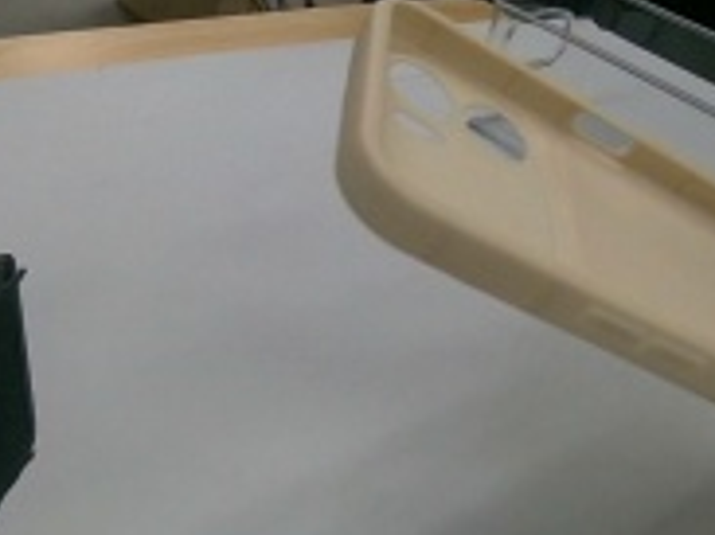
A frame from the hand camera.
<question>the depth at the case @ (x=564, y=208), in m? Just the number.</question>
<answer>0.197</answer>
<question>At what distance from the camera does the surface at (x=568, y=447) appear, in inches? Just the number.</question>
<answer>11.1</answer>
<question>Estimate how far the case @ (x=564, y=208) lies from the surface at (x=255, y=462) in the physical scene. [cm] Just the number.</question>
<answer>12.0</answer>
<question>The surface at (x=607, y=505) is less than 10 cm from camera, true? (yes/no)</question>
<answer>no</answer>
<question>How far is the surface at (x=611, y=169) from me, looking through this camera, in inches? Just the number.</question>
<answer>8.8</answer>
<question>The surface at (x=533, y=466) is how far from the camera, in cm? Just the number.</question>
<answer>27.2</answer>
